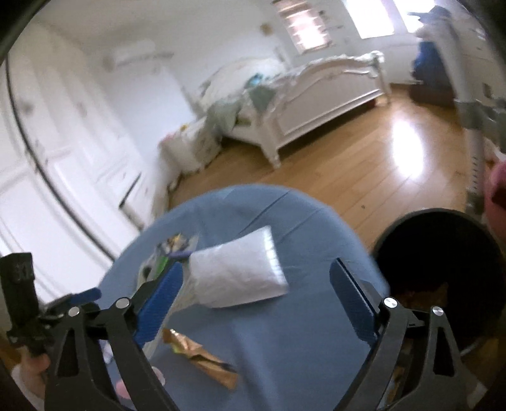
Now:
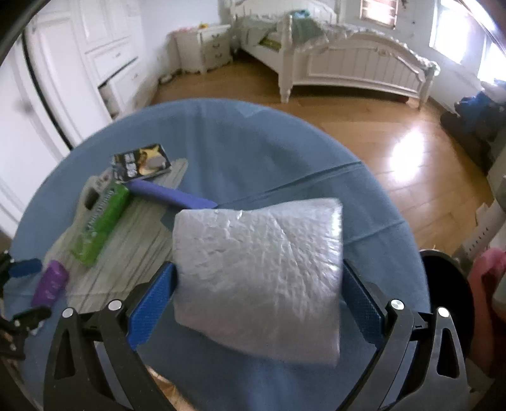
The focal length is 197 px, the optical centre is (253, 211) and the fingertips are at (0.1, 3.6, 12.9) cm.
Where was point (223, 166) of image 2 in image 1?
[216, 229]
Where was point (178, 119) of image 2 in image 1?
[187, 215]
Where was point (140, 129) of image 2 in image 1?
[166, 227]
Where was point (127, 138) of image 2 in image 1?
[160, 234]
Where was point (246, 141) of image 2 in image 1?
[225, 211]
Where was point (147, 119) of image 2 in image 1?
[168, 221]
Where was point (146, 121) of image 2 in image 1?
[168, 222]
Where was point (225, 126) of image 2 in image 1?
[213, 208]
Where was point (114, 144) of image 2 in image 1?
[153, 239]
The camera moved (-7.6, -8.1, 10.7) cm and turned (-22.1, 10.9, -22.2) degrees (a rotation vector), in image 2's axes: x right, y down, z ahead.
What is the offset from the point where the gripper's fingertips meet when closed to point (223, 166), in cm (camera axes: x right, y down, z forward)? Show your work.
Same point in image 1: (216, 229)
Lens distortion: small
Without the rotation = (216, 229) rotated by (22.1, -10.9, 22.2) degrees = (184, 126)
Shift in y = 126 - 166 = -40 px
Pixels from centre = 126 - 211 = -85 px
Depth = (focal length * move down - pixels from centre * move ahead) / shift = (197 * (-8.1) - (-85) * 10.7) / (-40) = (-1595.7 - (-909.5)) / (-40) = -686.2 / (-40) = 17.2 cm
Right of the camera ≈ -2.8 cm
Down from the camera ≈ -4.0 cm
From the fingertips = (right, down, depth) - fingertips = (-2.8, -4.0, 17.2) - (0.1, 3.6, 12.9) = (-2.9, -7.6, 4.3) cm
Is that point where the fingertips would close? no
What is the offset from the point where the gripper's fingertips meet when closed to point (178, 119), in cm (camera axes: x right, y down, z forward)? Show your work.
Same point in image 1: (187, 215)
Lens distortion: too large to triangulate
Depth by eye ≈ 23.0 cm
Right of the camera ≈ -10.2 cm
Down from the camera ≈ -12.3 cm
From the fingertips = (right, down, depth) - fingertips = (-10.2, -12.3, 23.0) - (0.1, 3.6, 12.9) = (-10.3, -15.9, 10.1) cm
Is that point where the fingertips would close? no
